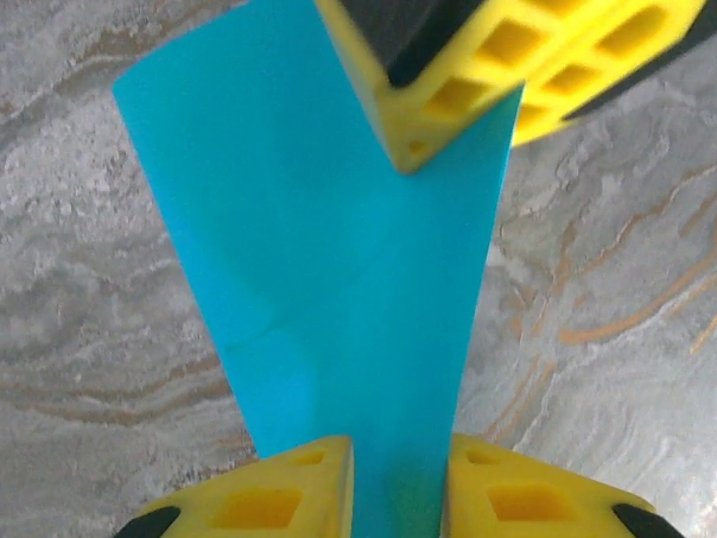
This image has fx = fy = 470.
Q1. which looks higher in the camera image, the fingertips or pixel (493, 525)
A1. the fingertips

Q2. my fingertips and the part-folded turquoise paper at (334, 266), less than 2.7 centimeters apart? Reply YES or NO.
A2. NO

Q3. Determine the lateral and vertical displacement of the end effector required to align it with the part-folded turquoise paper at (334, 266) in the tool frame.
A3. left 1.4 centimeters; up 2.8 centimeters

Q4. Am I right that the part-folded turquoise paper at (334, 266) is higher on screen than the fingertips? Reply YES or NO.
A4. YES

